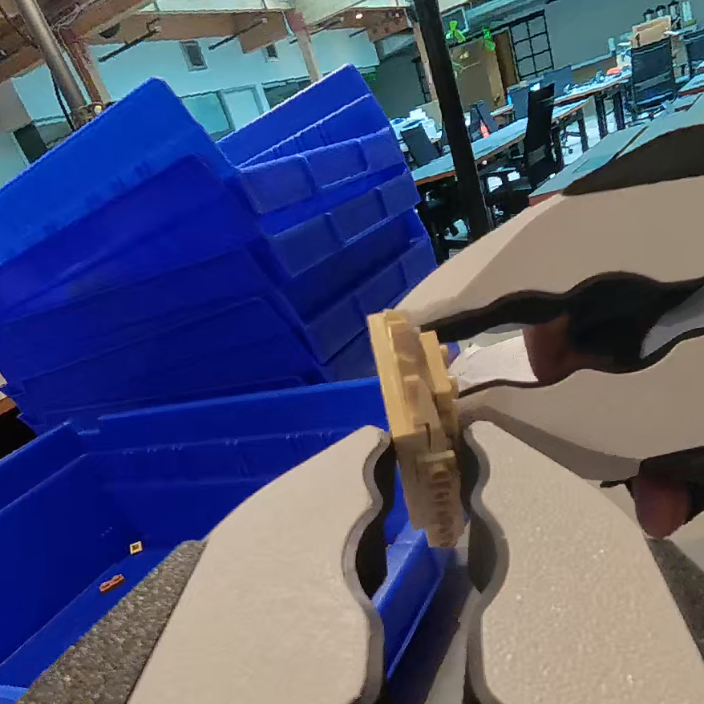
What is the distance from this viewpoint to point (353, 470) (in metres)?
0.109

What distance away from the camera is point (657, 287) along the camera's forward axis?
6.10 inches

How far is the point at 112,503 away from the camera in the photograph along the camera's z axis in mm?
476

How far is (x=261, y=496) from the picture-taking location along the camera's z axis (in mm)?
104

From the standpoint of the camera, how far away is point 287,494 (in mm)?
104

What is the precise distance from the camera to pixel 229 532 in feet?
0.313

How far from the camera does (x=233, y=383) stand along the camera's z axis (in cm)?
42.6

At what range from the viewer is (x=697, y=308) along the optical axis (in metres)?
0.177

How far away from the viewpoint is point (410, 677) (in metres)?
0.265
